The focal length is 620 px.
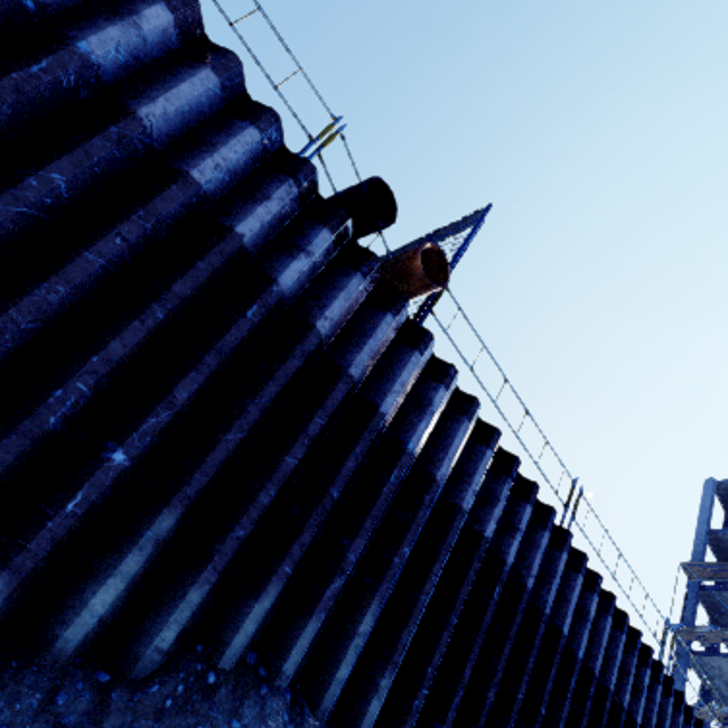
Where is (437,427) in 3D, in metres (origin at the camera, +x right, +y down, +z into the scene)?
(0.83, 0.74, 6.70)

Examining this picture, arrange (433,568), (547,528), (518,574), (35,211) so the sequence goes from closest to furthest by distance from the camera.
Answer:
(35,211)
(433,568)
(518,574)
(547,528)

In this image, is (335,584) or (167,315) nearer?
(167,315)

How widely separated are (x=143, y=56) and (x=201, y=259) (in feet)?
5.20

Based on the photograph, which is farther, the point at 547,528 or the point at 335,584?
the point at 547,528

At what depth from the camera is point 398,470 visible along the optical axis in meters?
5.94

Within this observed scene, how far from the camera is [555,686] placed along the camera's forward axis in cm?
709

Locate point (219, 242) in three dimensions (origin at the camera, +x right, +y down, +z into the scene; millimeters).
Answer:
(-1093, -896, 5206)

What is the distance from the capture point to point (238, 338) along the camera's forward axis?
16.7 feet

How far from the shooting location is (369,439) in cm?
578

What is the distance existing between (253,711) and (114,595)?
128cm

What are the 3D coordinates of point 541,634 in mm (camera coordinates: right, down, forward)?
(2172, 3306, 6929)

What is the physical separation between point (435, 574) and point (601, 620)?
372cm

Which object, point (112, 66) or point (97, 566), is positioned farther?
point (112, 66)

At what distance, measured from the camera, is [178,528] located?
4435 millimetres

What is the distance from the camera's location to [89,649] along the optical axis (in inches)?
153

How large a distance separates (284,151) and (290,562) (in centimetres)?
371

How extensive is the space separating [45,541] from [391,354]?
3617 millimetres

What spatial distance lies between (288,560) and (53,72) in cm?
373

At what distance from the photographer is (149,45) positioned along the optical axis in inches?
209

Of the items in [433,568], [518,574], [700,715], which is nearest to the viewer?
[433,568]

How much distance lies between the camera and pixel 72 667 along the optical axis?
372 centimetres

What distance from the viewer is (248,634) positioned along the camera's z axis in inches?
176
